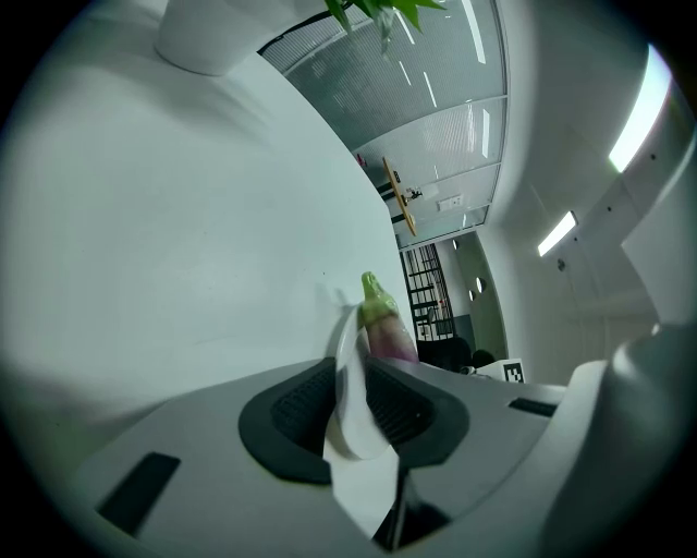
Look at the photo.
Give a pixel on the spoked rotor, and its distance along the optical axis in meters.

No spoked rotor in this image

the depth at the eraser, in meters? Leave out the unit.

No eraser visible

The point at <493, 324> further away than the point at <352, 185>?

Yes

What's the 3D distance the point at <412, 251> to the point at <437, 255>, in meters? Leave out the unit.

0.66

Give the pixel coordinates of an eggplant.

<388, 329>

